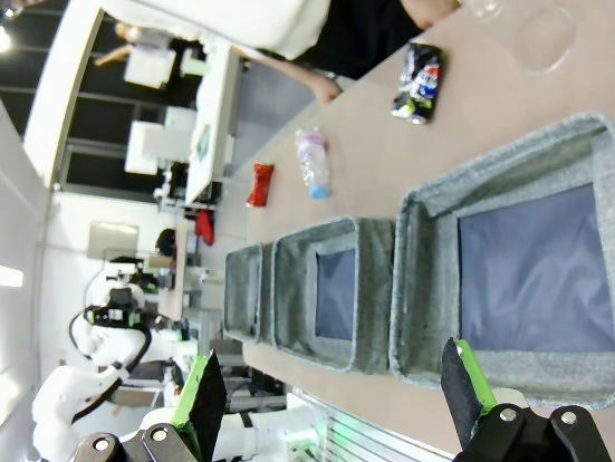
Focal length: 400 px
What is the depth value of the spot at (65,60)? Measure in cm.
510.2cm.

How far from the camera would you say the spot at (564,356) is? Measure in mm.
About 316mm from the camera.

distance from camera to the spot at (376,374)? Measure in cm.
It's 58.9cm away.

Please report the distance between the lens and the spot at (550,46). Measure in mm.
Roughly 365mm from the viewpoint.

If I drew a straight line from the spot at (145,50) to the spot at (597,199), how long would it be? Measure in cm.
Around 535.3cm, point to point.

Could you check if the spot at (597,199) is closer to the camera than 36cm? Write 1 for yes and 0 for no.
1

